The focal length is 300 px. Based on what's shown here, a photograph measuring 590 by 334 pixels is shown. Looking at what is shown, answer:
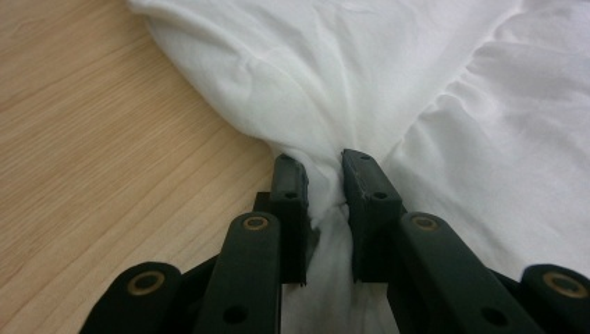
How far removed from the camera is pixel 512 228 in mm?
90

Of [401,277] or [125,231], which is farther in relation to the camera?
[125,231]

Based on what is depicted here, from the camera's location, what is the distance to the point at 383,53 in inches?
5.58

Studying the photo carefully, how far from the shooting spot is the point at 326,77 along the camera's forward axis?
0.421 feet

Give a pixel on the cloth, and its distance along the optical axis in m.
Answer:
[388, 89], 0.129 m

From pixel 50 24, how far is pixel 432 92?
0.747 feet

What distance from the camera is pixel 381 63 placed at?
0.453ft

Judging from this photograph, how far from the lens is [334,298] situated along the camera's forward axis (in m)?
0.081

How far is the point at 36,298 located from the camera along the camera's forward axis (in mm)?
109

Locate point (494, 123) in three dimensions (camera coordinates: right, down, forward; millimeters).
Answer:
(79, -17, 118)

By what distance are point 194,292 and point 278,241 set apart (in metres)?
0.022

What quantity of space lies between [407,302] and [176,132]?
4.67 inches

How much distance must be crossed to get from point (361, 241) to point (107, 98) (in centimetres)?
14.5

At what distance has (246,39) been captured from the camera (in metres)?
0.138

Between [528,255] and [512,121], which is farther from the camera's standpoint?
[512,121]

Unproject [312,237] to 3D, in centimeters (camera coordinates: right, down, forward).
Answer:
(0.6, 2.1, 9.0)

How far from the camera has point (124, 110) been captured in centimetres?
14.8

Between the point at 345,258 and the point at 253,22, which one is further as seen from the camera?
the point at 253,22
